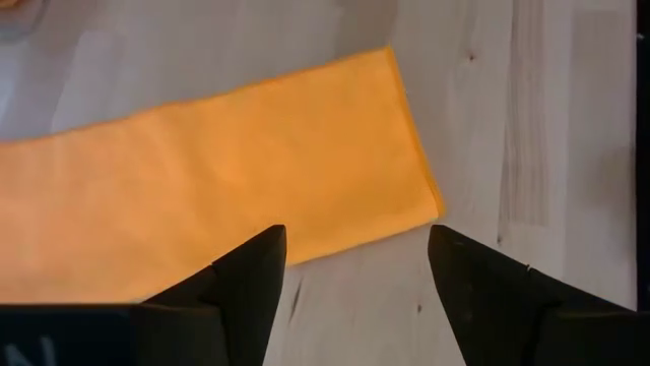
1. am i left of the orange cloth at (138, 193)
Write 1 for yes and 0 for no.
0
2. How far does the hand need to go straight ahead to be even with the orange cloth at (138, 193)?
roughly 15.1 centimetres
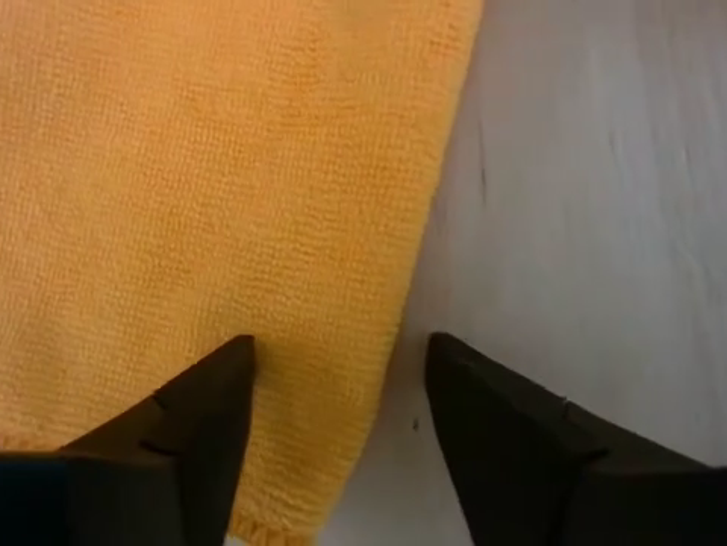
3. am i left of the towel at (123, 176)
Write 1 for yes and 0 for no.
0
4. How far does the hand need to go straight ahead to be even with the towel?
roughly 1.0 centimetres
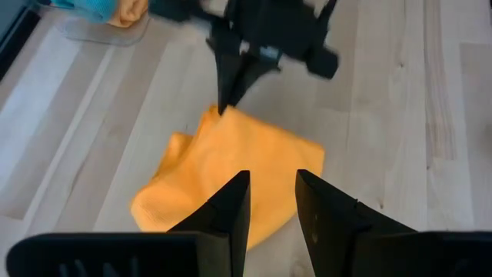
5. am i left of the turquoise towel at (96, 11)
Write 1 for yes and 0 for no.
0
6. How far does the hand need to go straight ahead to be even with the turquoise towel?
roughly 30.2 centimetres
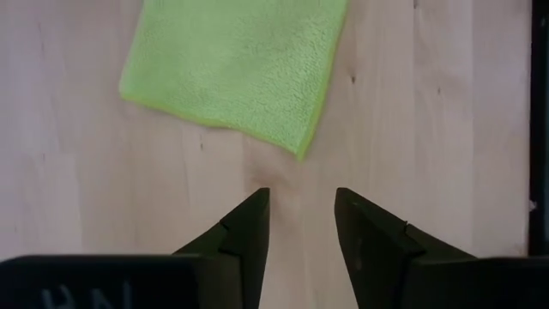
7. am i left of the green towel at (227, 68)
Write 1 for yes and 0 for no.
0
8. How far does the hand need to go straight ahead to be even with the green towel?
roughly 13.8 centimetres
